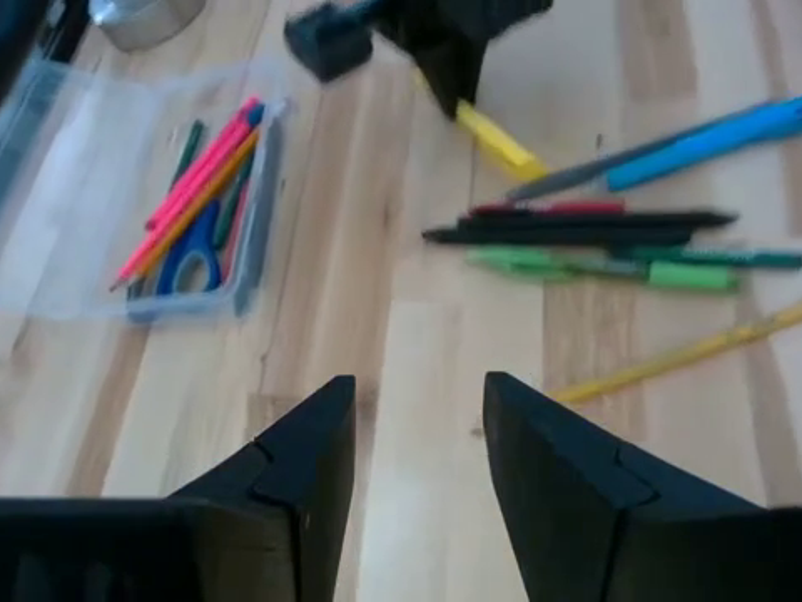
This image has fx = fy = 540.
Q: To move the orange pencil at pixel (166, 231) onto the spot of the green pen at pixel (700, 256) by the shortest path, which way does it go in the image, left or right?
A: Right.
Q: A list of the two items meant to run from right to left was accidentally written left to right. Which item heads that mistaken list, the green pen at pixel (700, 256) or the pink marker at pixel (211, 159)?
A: The pink marker.
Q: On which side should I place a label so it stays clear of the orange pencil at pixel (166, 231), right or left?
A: Right.
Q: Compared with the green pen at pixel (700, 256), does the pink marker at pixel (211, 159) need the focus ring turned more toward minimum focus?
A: No.
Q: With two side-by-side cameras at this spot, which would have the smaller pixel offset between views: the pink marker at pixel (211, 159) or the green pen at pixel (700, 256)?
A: The pink marker.
